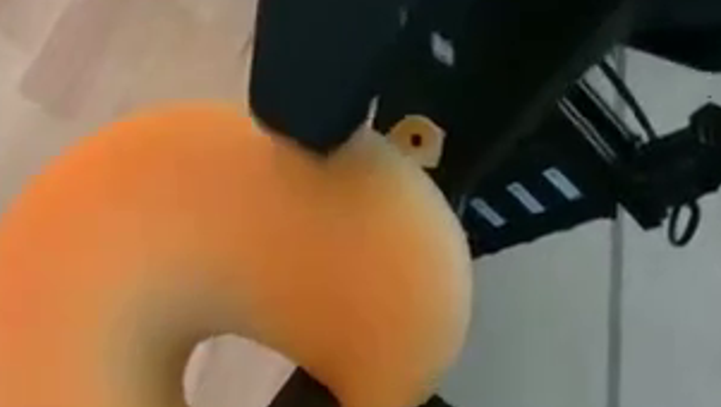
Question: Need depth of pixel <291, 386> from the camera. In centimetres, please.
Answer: It's 10 centimetres away.

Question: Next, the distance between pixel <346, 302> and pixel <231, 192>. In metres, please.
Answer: The distance is about 0.02 metres.

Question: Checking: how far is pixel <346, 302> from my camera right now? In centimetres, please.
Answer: Close to 9 centimetres.

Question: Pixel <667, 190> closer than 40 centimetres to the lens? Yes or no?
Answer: no

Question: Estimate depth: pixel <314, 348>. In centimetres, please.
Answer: About 9 centimetres.

